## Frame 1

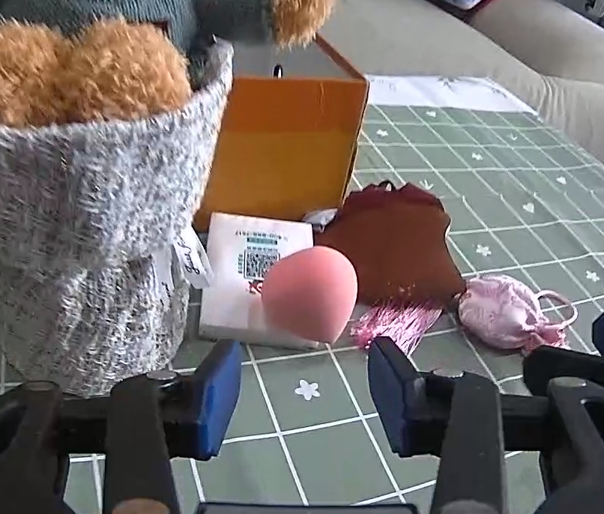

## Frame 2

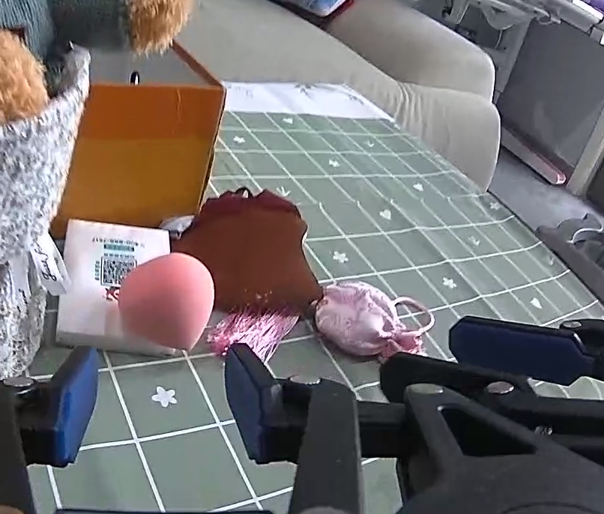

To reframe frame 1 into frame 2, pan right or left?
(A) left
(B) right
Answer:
B
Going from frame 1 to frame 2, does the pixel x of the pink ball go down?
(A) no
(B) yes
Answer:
B
